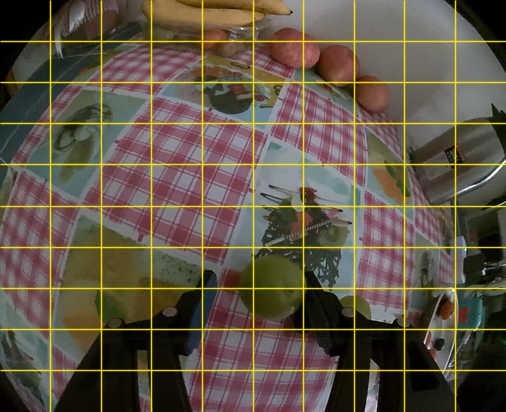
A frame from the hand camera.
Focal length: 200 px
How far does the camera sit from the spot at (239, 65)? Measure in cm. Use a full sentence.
From where the picture was taken, the spot at (239, 65) is about 19cm away.
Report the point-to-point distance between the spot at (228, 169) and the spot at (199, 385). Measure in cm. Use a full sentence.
Measured point to point, the spot at (228, 169) and the spot at (199, 385) are 17cm apart.
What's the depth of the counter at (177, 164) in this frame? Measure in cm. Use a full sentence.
The distance between the lens and the counter at (177, 164) is 14cm.
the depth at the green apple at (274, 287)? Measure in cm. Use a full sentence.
The estimated depth of the green apple at (274, 287) from the camera is 10cm.
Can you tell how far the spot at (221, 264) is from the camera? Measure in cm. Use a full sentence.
Relative to the camera, the spot at (221, 264) sits at a depth of 13cm.
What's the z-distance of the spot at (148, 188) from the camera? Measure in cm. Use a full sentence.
The distance from the camera to the spot at (148, 188) is 13cm.
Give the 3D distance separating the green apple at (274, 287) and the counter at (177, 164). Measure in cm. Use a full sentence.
The direct distance between the green apple at (274, 287) and the counter at (177, 164) works out to 11cm.
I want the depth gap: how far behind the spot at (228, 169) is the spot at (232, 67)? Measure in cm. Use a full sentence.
The offset in depth of the spot at (232, 67) relative to the spot at (228, 169) is 4cm.
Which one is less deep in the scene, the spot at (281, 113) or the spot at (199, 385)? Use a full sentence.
In the comparison between the spot at (281, 113) and the spot at (199, 385), the closer to the camera is the spot at (199, 385).
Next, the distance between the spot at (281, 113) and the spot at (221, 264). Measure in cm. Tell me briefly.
Straight-line distance, the spot at (281, 113) to the spot at (221, 264): 17cm.
